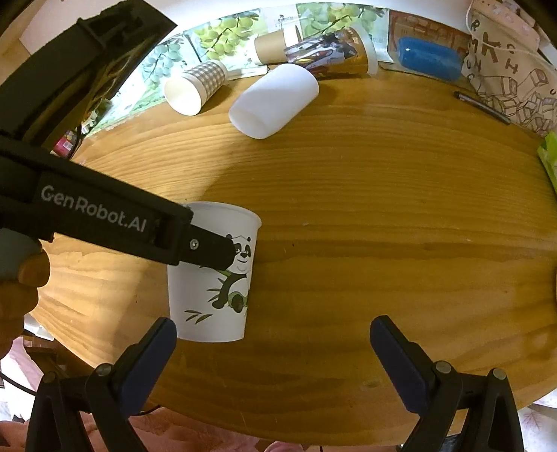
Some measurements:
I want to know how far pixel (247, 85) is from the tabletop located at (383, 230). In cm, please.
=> 28.9
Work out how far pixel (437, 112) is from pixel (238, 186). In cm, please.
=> 27.7
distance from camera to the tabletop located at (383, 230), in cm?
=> 17.9
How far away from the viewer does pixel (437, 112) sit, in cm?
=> 23.0
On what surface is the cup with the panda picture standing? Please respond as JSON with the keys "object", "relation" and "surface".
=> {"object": "cup with the panda picture", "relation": "on", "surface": "wooden tabletop"}
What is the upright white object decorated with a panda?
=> A cup
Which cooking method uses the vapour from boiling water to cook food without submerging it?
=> Steaming
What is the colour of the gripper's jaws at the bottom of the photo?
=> The gripper's jaws are black.
